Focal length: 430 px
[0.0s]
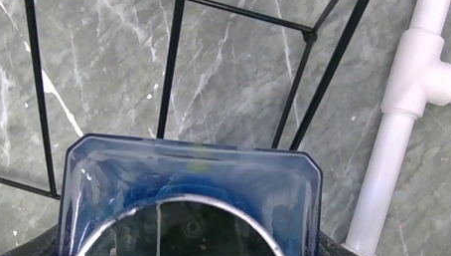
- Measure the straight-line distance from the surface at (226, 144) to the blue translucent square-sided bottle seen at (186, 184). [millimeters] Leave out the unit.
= 274
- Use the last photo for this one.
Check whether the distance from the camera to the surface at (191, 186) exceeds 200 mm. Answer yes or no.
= No.
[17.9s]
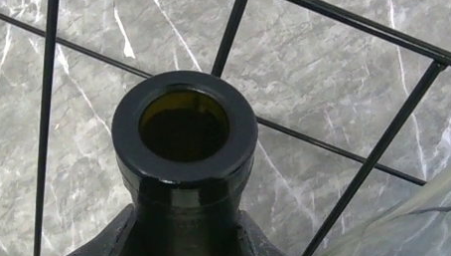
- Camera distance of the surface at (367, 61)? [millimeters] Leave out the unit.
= 398
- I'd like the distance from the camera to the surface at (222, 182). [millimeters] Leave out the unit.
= 97
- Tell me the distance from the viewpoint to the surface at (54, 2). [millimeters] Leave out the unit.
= 207
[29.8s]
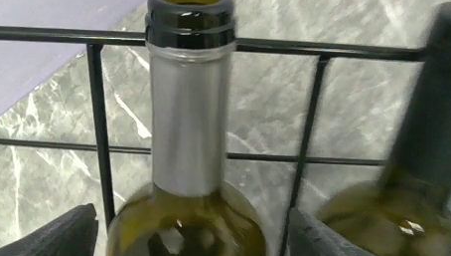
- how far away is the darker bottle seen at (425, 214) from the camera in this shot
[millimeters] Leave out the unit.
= 167
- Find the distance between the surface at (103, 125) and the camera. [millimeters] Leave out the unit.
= 177
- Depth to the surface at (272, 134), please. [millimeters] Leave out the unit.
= 365
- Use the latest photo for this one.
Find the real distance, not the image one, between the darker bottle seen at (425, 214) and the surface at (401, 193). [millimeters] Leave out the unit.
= 13
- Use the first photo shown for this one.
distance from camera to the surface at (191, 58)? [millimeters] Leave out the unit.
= 383
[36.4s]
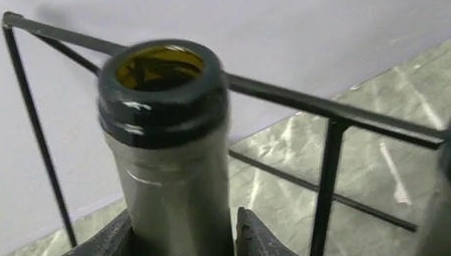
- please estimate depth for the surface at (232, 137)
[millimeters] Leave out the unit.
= 359
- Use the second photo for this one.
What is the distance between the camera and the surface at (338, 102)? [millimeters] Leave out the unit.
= 389
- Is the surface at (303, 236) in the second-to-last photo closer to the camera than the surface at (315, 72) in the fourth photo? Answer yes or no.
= Yes.
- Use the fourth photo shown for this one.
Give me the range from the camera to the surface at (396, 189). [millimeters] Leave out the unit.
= 295
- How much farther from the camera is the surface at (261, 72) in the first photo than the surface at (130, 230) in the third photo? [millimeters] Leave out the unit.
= 208
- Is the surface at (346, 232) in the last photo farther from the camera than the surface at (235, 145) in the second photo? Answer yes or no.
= Yes.
